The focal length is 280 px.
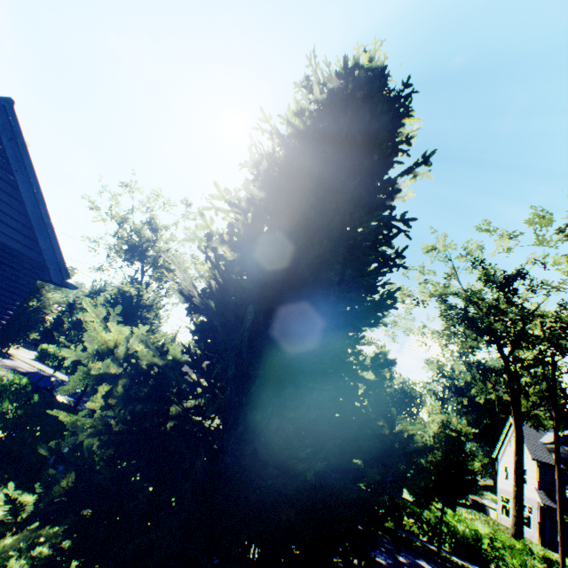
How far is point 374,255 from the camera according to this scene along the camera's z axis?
570cm

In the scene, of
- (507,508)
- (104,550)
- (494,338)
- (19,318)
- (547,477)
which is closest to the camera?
(104,550)

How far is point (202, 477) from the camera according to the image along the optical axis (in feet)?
10.9

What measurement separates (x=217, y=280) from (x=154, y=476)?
3.23 metres

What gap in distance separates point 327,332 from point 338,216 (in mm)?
2223

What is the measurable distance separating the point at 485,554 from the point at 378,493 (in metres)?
19.9

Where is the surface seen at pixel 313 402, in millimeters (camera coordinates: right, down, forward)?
(364, 1450, 3477)

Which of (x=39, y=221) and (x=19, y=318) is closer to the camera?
(x=39, y=221)

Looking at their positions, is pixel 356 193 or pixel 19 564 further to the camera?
pixel 356 193

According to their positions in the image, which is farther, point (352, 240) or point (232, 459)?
point (352, 240)

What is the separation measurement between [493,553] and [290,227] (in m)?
22.4

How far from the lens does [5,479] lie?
21.2ft

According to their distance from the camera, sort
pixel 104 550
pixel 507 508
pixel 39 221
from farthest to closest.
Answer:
pixel 507 508 → pixel 39 221 → pixel 104 550

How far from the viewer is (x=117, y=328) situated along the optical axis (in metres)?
3.54

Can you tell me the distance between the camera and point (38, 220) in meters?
6.12

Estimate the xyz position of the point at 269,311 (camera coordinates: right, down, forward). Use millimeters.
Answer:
(-262, 484, 5078)

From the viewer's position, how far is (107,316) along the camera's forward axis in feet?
45.0

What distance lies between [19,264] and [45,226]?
3.52 feet

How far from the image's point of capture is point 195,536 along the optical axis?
11.5 ft

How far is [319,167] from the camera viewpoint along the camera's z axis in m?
6.98

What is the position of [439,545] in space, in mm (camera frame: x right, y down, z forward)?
(8064, 13531, 14703)

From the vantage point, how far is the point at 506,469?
3569 cm

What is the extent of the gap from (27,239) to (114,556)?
6700mm
